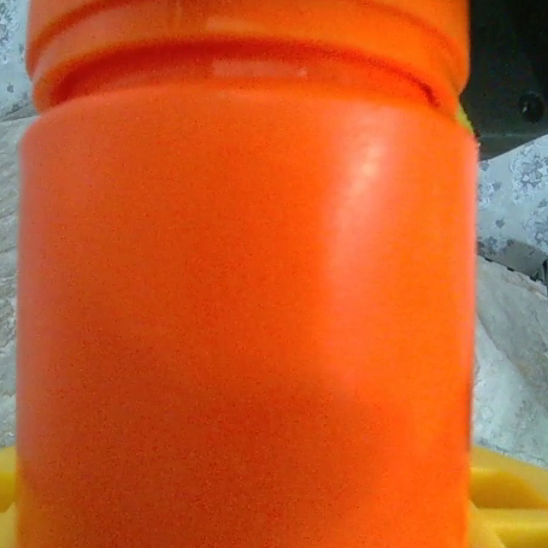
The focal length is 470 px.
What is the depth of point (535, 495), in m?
0.061
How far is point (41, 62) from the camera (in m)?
0.053
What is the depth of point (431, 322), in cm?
4.9
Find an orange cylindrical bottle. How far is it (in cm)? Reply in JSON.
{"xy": [249, 160], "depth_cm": 4.3}
